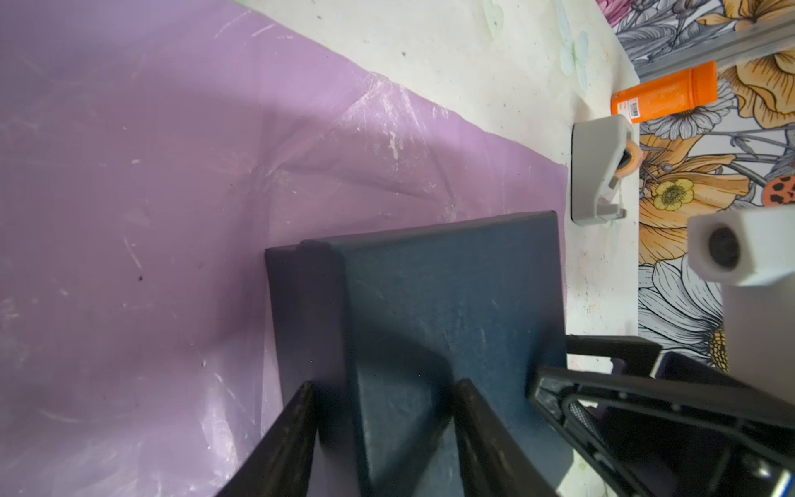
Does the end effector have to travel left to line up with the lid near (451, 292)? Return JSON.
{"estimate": false}

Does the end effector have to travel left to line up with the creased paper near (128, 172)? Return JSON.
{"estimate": true}

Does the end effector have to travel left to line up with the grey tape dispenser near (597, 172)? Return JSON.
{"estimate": false}

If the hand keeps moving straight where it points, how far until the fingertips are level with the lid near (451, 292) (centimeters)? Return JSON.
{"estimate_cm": 1.9}

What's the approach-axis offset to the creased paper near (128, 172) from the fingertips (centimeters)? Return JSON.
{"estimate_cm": 4.1}

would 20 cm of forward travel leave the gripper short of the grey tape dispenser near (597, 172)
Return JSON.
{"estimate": true}

